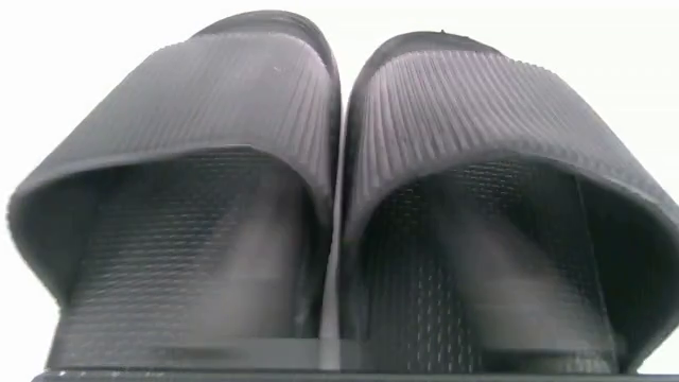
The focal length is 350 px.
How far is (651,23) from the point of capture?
16.1 centimetres

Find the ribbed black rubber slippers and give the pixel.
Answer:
[213, 191]

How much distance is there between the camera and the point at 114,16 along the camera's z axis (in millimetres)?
179
